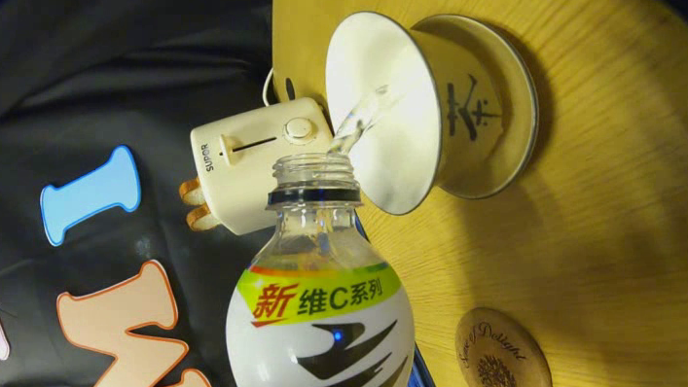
What is the depth value of the spot at (113, 343)?

Around 0.469 m.

how far behind the spot at (402, 381), depth-wise, is the spot at (260, 81)?

0.678 m.

Tell me the distance from the camera to the spot at (302, 196).

0.095 m, roughly.

Please estimate how far the spot at (113, 343) lies from the spot at (260, 81).

They're about 0.800 m apart.

How far away from the viewer does the spot at (291, 190) sit?

Roughly 0.096 m from the viewpoint.

In this picture, how far from the camera is the spot at (415, 268)?

Looks like 0.297 m.

